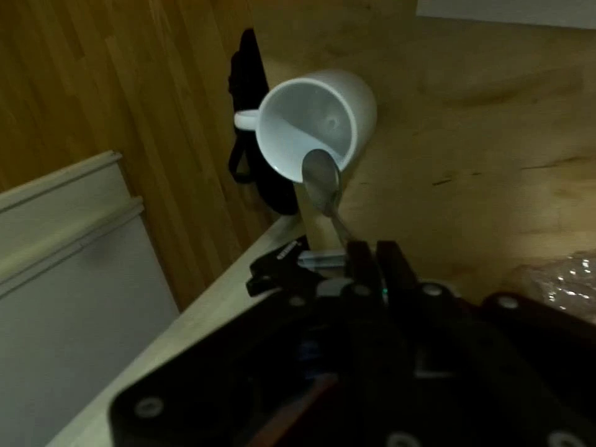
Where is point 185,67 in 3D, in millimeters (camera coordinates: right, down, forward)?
(-370, -512, 1485)

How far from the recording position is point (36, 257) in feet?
4.518

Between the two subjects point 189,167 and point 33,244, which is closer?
point 33,244

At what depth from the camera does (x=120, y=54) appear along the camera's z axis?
1.559m

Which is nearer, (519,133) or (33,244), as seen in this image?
(519,133)

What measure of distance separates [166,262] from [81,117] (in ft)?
2.164

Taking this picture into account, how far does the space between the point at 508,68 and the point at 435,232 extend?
0.158m

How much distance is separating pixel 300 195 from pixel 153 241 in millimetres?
1510

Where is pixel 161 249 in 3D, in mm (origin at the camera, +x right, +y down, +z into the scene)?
(-564, 107, 1866)

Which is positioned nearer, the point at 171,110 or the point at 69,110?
the point at 171,110

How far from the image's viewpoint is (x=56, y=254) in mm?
1451

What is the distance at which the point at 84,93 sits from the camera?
1684 millimetres

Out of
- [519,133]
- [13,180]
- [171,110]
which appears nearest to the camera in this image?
[519,133]

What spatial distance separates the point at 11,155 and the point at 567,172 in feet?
7.222

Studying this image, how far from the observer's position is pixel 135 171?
1.749 meters

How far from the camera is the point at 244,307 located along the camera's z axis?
77.6 cm

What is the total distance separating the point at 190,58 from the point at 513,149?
4.231 feet

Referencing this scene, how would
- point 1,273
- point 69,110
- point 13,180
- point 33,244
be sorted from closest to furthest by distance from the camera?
point 1,273
point 33,244
point 69,110
point 13,180

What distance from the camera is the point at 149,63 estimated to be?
60.17 inches

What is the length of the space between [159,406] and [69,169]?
1667mm

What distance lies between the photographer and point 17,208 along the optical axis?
1.376 m

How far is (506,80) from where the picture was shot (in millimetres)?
370

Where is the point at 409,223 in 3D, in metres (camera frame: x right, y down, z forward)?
(0.110, 0.000, 0.453)
